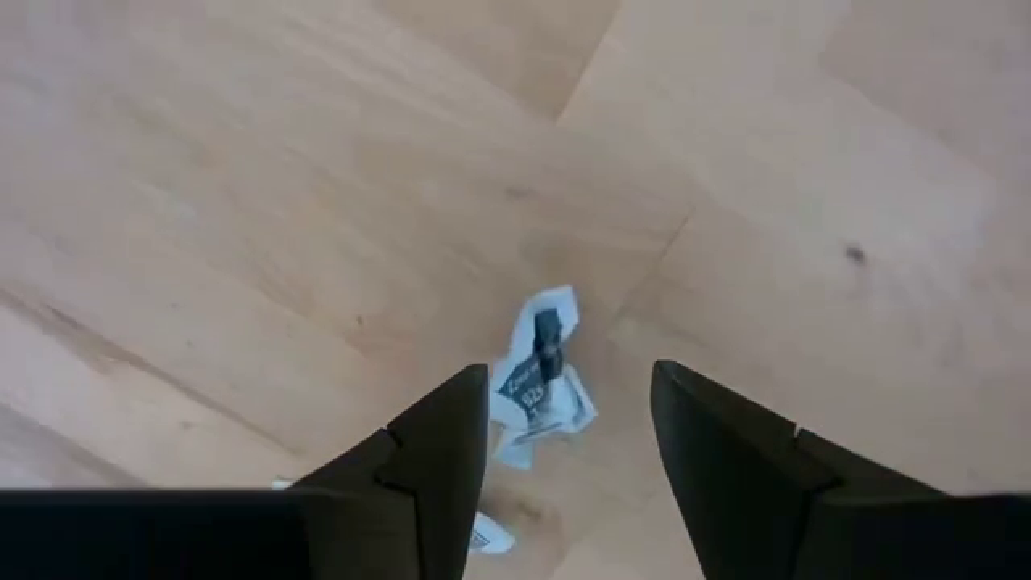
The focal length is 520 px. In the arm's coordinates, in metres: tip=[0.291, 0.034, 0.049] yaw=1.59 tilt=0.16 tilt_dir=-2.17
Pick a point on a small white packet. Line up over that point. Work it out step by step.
Small white packet: at (542, 405)
Going straight down, the gripper lands at: (576, 314)
Gap right in the picture ~ -0.010 m
Gap up in the picture ~ -0.027 m
Picture right, in the arm's axes = (cos(yaw), sin(yaw)) = (cos(1.59), sin(1.59)) = (-0.019, 1.000)
Picture up, in the arm's axes = (-sin(yaw), cos(yaw)) = (-1.000, -0.019)
Move = gap right * picture right + gap up * picture up = -0.010 * (-0.019, 1.000) + (-0.027) * (-1.000, -0.019) = (0.027, -0.009) m
Target = tip + move = (0.291, 0.034) + (0.027, -0.009) = (0.318, 0.025) m
Distance to move = sqrt(0.027**2 + (-0.009)**2) = 0.028 m
Lined up before the move (within 0.02 m)? 0.028 >= 0.02, so no
